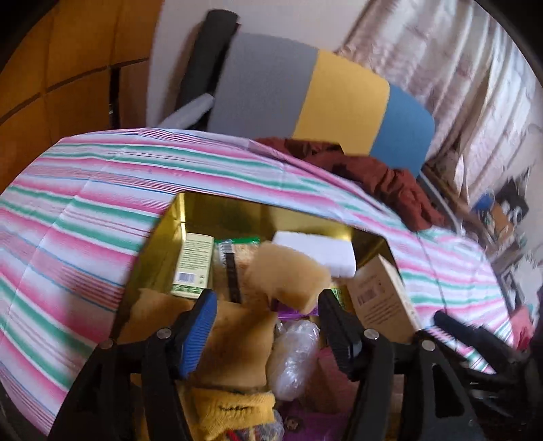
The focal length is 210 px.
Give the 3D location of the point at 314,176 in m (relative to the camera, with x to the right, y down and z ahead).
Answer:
(0.098, -0.124, 0.406)

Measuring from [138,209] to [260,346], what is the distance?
237mm

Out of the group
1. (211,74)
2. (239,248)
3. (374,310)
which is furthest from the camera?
(211,74)

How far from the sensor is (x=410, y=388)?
0.049 metres

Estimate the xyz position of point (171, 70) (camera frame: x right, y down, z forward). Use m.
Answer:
(-0.543, -0.958, 0.815)

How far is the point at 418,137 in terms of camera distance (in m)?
0.801

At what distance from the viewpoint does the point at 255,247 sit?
23.7cm

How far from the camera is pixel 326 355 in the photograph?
15.4 centimetres

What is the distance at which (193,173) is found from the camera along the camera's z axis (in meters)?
0.325

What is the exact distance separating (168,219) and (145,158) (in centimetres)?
21.6

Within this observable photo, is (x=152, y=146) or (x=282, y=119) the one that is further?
(x=282, y=119)

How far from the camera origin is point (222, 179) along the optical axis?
1.086 feet

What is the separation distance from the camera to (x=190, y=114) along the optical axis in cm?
55.9

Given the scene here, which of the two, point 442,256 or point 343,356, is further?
point 442,256

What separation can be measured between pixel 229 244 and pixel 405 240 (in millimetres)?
358

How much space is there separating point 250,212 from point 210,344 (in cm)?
15.5

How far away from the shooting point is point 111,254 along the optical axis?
197 millimetres
